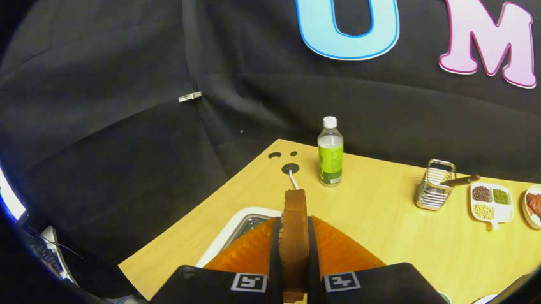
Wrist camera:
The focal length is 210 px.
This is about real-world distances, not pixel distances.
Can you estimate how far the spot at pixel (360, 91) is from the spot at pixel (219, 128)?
61.6cm
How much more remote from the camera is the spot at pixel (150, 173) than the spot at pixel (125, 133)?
10.4cm
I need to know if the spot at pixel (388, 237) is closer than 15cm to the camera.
Nope
